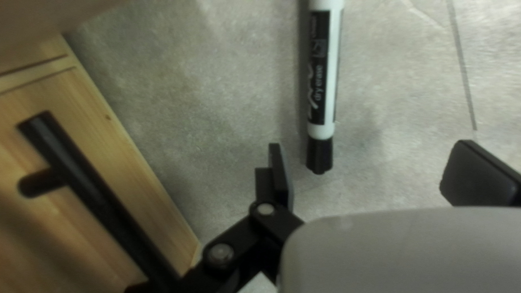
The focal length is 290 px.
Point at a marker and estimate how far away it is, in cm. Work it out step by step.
Position in the image: (319, 129)
Edges: (308, 86), (336, 87)
Span in pixels = sqrt((336 - 308)^2 + (87 - 86)^2) = 28 px
True span ≈ 1.6 cm
Distance = focal length * true span / span in pixels = 290 * 1.6 / 28 = 16.6 cm
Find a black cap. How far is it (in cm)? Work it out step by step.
Position in the image: (319, 162)
Edges: (306, 155), (332, 156)
Span in pixels = sqrt((332 - 306)^2 + (156 - 155)^2) = 26 px
True span ≈ 1.7 cm
Distance = focal length * true span / span in pixels = 290 * 1.7 / 26 = 19.0 cm
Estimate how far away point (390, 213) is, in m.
0.086
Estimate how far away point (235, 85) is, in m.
0.188
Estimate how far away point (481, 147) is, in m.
0.139
